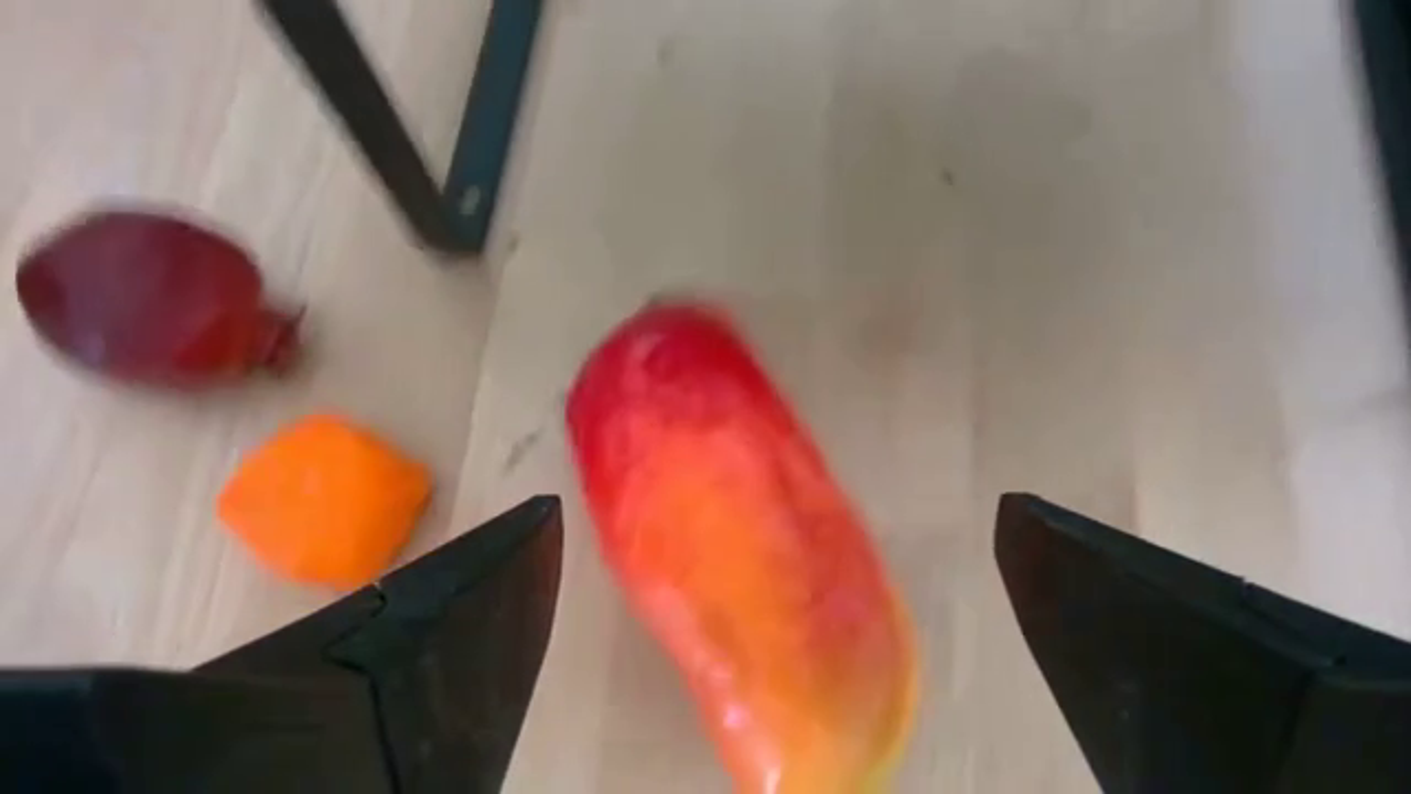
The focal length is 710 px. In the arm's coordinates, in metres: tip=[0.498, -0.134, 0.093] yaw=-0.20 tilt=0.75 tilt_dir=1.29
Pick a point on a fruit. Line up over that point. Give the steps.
Fruit: at (739, 550)
Where the gripper would land: (751, 556)
Offset right in the picture ≈ -0.002 m
Offset up in the picture ≈ 0.002 m
Picture right, in the arm's axes = (cos(yaw), sin(yaw)) = (cos(-0.20), sin(-0.20)) = (0.980, -0.199)
Picture up, in the arm's axes = (-sin(yaw), cos(yaw)) = (0.199, 0.980)
Move = offset right · picture right + offset up · picture up = -0.002 · (0.980, -0.199) + 0.002 · (0.199, 0.980) = (-0.002, 0.002) m
New position = tip + move = (0.498, -0.134) + (-0.002, 0.002) = (0.496, -0.132) m
Length of the move = √((-0.002)² + 0.002²) = 0.003 m
Lined up before the move (within 0.02 m)? 0.003 < 0.02, so yes
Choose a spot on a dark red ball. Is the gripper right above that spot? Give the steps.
Dark red ball: at (151, 296)
Where the gripper would land: (751, 556)
Offset right in the picture ≈ -0.134 m
Offset up in the picture ≈ 0.058 m
Picture right, in the arm's axes = (cos(yaw), sin(yaw)) = (cos(-0.20), sin(-0.20)) = (0.980, -0.199)
Picture up, in the arm's axes = (-sin(yaw), cos(yaw)) = (0.199, 0.980)
Move = offset right · picture right + offset up · picture up = -0.134 · (0.980, -0.199) + 0.058 · (0.199, 0.980) = (-0.120, 0.084) m
New position = tip + move = (0.498, -0.134) + (-0.120, 0.084) = (0.378, -0.050) m
Length of the move = √((-0.120)² + 0.084²) = 0.146 m
Lined up (within 0.02 m)? 0.146 ≥ 0.02, so no
